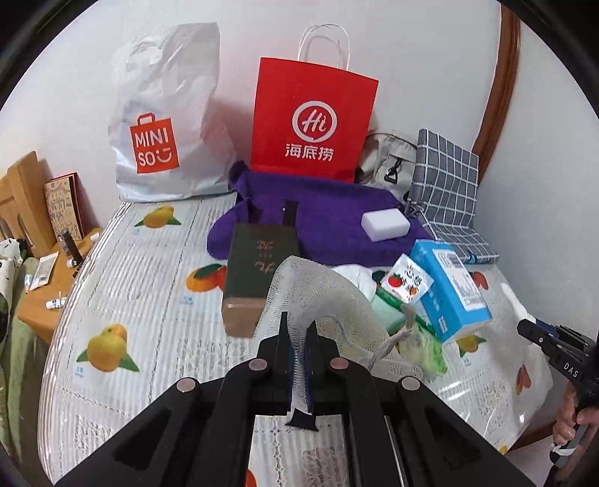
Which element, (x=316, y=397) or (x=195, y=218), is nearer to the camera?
(x=316, y=397)

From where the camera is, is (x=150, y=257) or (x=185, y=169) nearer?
(x=150, y=257)

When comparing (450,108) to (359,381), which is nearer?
(359,381)

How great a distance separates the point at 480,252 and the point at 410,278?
29.4 cm

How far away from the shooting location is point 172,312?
0.24m

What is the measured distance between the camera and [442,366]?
214mm

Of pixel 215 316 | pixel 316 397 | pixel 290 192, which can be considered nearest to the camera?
pixel 316 397

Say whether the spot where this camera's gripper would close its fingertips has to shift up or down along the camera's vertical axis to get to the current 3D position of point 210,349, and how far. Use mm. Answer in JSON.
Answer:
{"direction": "down", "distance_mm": 60}

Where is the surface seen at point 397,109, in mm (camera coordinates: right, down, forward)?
(270, -401, 471)

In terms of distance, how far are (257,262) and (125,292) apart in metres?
0.19

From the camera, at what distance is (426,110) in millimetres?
470

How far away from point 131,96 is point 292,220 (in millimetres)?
351

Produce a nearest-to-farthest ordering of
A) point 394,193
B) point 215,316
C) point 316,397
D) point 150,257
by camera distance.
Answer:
point 316,397, point 215,316, point 150,257, point 394,193

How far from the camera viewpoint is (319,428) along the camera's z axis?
0.18 metres

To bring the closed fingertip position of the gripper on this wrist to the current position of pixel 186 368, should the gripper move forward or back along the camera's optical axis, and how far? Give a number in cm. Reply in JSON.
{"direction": "forward", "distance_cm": 6.8}

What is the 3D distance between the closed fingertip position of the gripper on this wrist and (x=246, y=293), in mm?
87

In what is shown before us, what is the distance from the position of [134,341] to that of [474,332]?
0.47 metres

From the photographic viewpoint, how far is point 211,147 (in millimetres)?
332

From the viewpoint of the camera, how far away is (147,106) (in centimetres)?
23.2

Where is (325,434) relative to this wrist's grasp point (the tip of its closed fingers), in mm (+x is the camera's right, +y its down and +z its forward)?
(29, 132, 43)

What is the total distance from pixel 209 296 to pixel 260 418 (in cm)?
15.4

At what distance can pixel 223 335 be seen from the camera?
0.769 ft

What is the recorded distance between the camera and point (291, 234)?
0.902ft

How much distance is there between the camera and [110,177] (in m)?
0.46

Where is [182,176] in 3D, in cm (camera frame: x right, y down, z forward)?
(-19.3, -14.3, 34.2)

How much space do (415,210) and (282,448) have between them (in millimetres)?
487

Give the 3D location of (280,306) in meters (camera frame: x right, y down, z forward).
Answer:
(-0.009, 0.026, 0.130)
